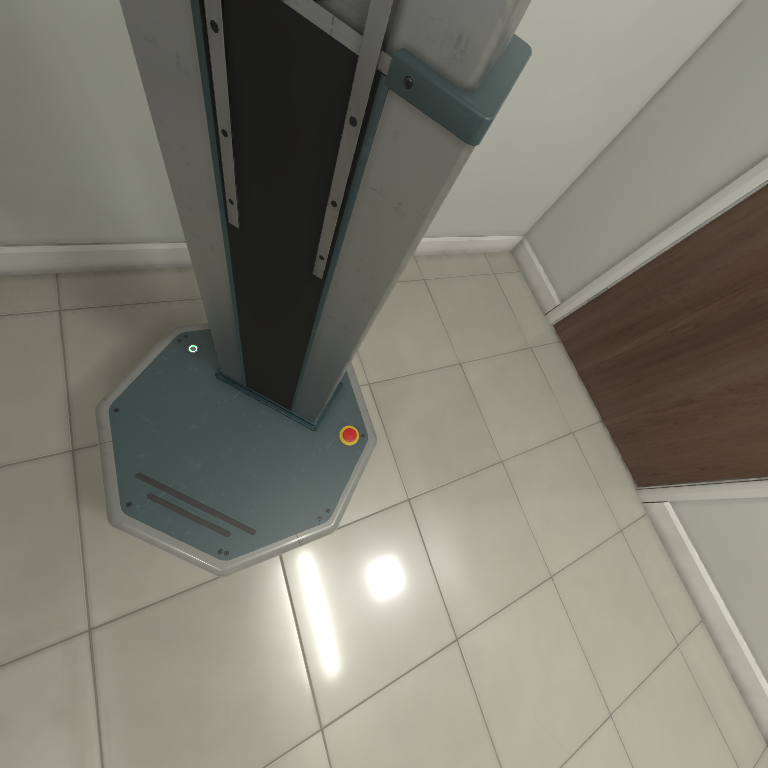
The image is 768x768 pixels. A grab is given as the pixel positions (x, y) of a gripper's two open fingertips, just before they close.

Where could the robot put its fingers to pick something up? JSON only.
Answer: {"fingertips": [[341, 426], [357, 444]]}

